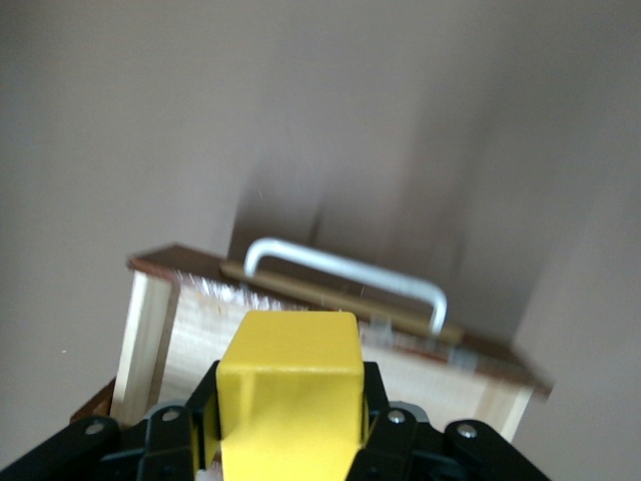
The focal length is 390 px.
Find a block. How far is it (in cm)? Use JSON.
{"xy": [291, 397], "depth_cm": 13.3}
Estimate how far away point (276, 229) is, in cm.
46.2
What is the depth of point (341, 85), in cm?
42.2
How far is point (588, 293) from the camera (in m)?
0.438
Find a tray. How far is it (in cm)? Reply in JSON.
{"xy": [150, 331], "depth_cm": 34.4}
